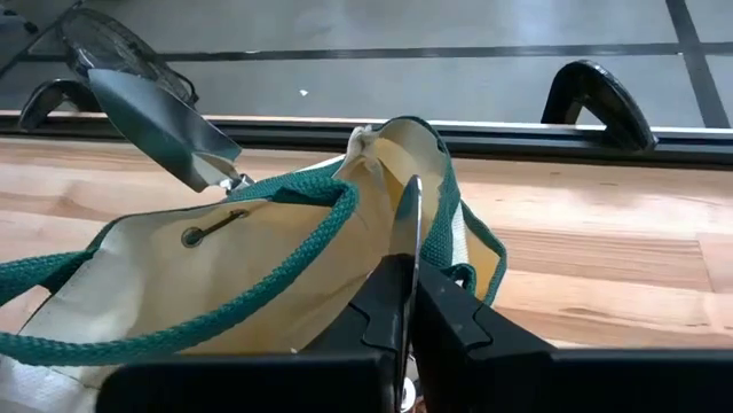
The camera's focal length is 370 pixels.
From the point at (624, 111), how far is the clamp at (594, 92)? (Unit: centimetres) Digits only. 3.0
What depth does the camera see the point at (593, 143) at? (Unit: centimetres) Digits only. 28.2
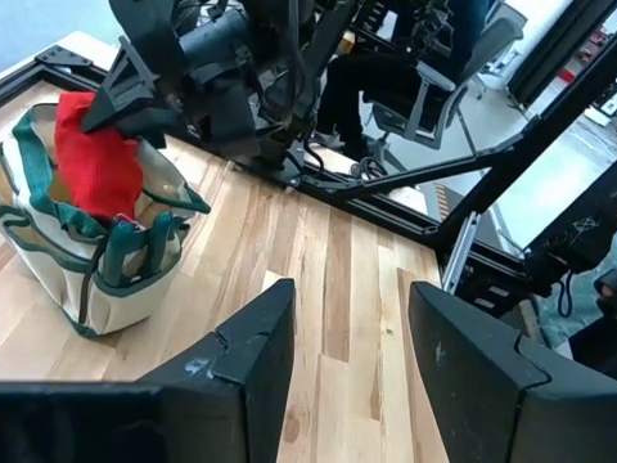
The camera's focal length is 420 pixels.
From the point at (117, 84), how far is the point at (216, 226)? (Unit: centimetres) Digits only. 29.0
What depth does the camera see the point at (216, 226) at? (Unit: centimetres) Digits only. 60.1
